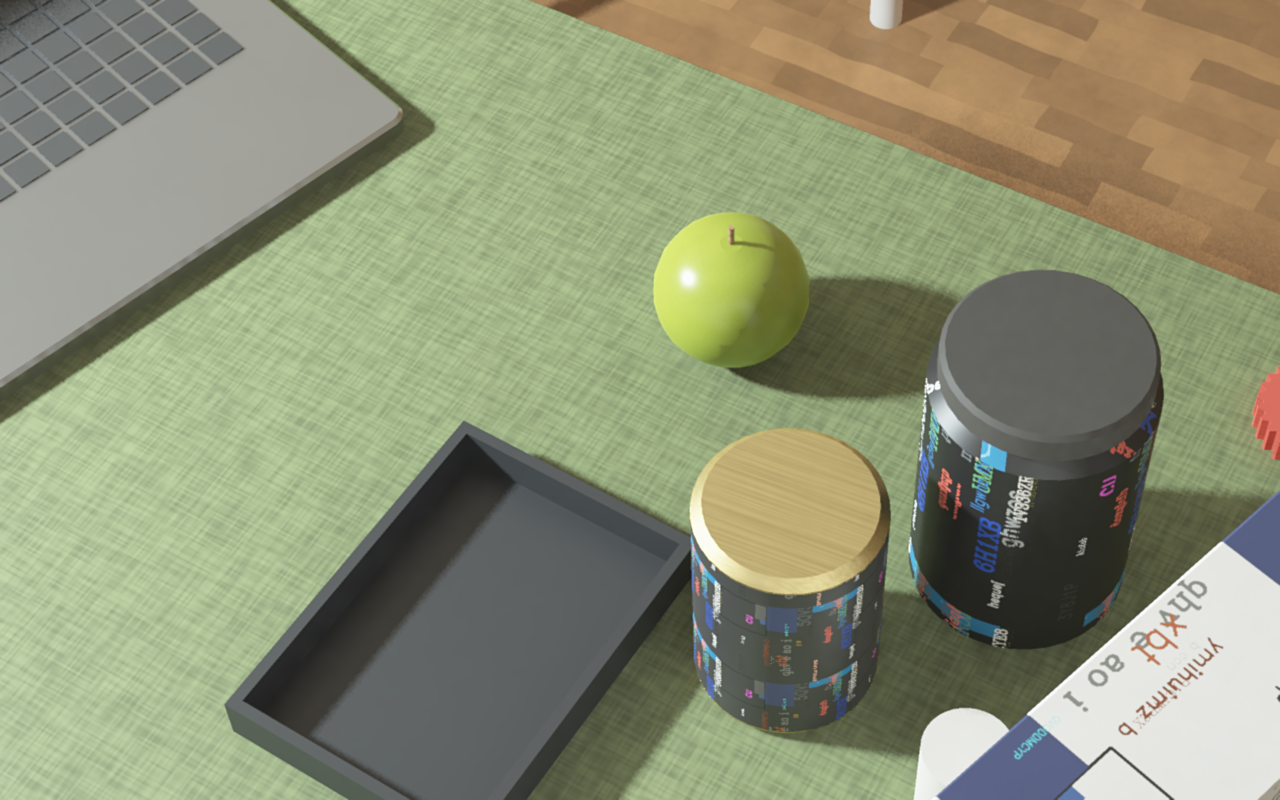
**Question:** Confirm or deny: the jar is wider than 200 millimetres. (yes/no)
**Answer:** no

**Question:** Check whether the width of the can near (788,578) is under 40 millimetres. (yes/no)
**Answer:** no

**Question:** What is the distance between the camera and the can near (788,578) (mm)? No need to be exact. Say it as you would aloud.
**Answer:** eight hundred seventy millimetres

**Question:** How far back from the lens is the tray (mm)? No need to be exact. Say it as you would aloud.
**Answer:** nine hundred eighty-six millimetres

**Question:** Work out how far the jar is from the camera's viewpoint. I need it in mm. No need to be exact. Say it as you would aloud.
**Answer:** eight hundred seventy-one millimetres

